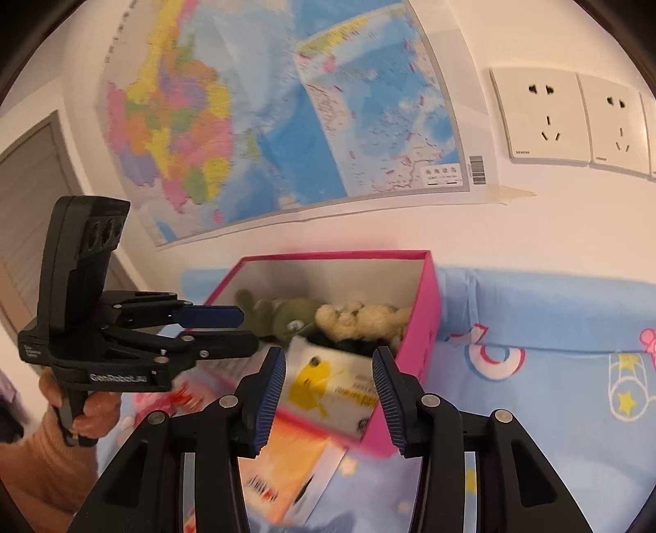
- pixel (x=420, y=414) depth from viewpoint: 7.0 centimeters.
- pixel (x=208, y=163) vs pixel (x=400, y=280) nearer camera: Pixel (x=400, y=280).
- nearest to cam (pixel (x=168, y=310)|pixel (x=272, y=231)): Pixel (x=168, y=310).
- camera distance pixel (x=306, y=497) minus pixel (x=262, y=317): -16.0 centimeters.
